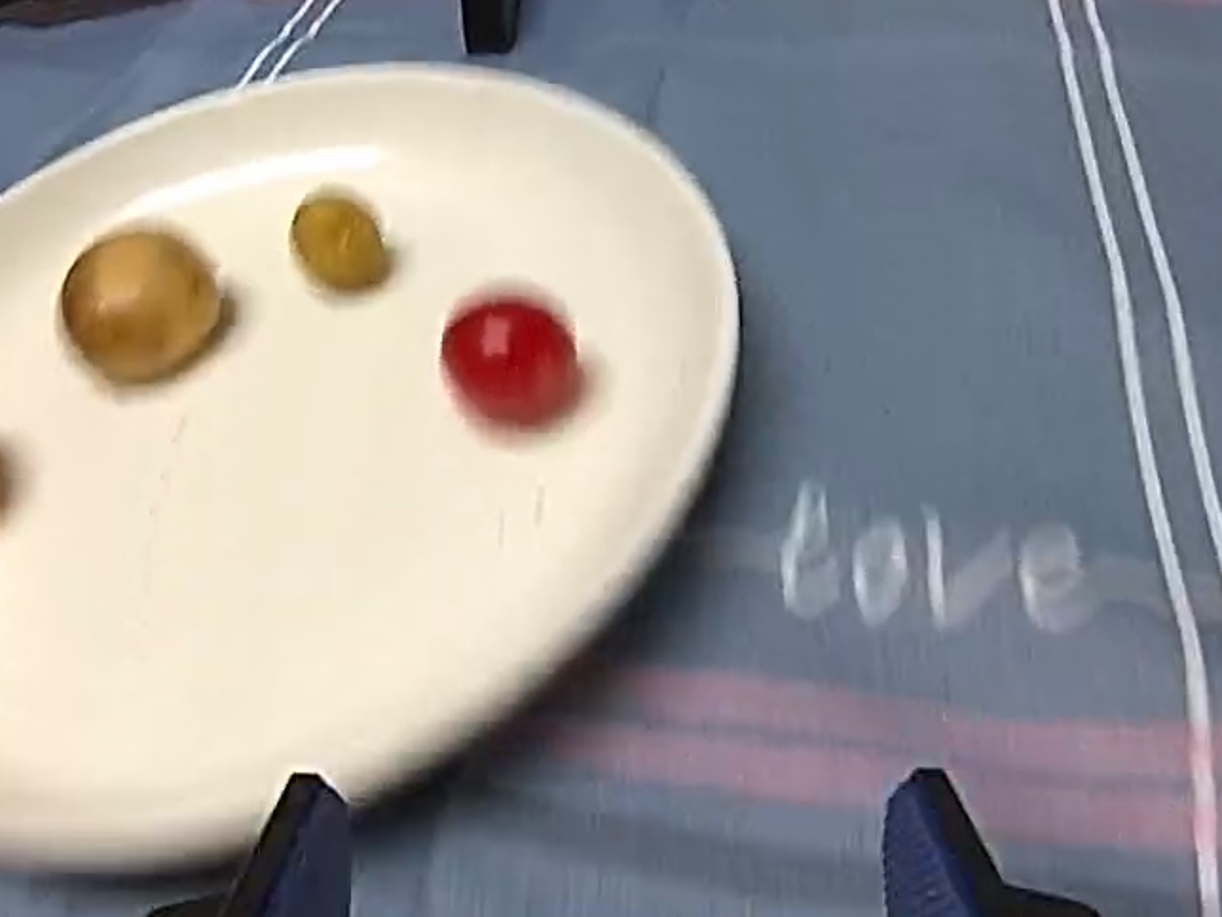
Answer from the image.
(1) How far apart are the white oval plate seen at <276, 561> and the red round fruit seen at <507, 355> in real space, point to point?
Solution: 7.0 cm
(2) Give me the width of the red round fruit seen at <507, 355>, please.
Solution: 3.0 cm
